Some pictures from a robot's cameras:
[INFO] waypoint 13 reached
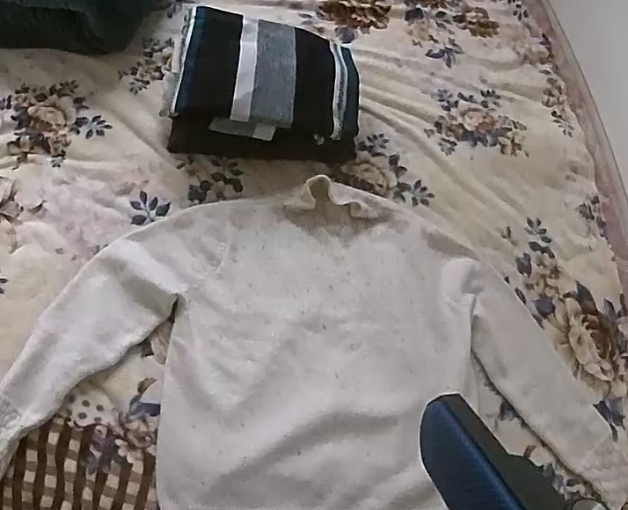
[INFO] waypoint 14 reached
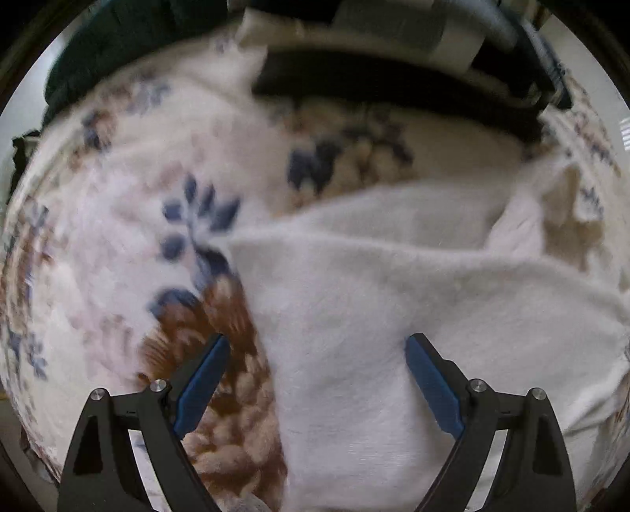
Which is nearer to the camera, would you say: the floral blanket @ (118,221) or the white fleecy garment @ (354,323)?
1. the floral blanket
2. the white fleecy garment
2
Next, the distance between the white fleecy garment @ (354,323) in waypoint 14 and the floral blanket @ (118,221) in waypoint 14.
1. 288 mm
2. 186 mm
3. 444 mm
2
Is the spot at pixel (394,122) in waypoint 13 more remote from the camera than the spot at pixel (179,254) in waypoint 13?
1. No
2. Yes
2
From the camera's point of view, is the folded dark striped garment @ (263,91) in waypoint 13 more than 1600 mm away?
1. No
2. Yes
1
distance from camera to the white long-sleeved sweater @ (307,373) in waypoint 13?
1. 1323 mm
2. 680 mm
2
